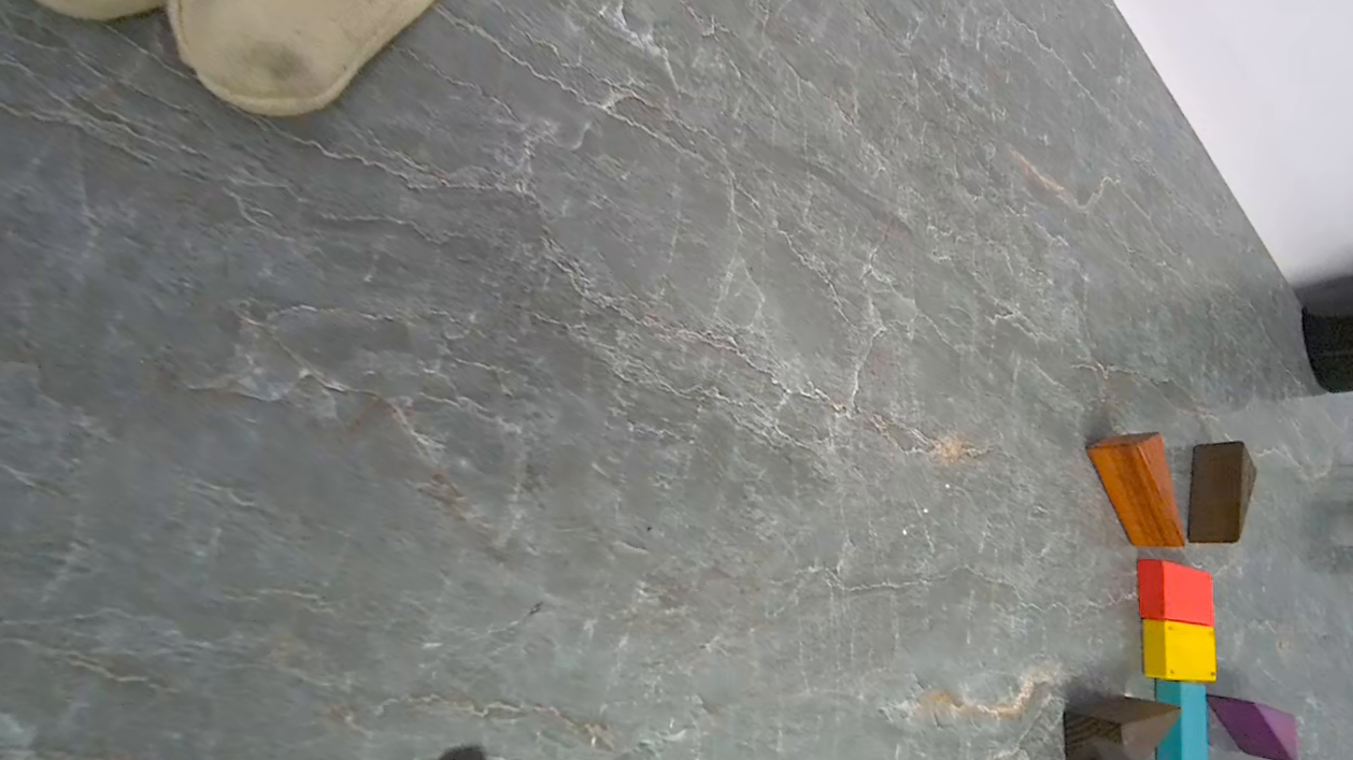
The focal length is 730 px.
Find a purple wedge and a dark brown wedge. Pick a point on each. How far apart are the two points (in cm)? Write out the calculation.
Purple wedge: at (1257, 731), depth ≈ 43.7 cm
Dark brown wedge: at (1220, 491), depth ≈ 45.6 cm
Gap across the image ≈ 13.3 cm
Depth gap = 45.6 − 43.7 = 1.9 cm
Total distance = √(gap across the image² + depth gap²) = √(13.3² + 1.9²) = 13.4 cm
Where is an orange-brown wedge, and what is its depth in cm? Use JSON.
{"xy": [1137, 486], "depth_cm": 39.1}
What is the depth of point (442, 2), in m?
0.22
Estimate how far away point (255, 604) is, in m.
0.17
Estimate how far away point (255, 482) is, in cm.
17.3
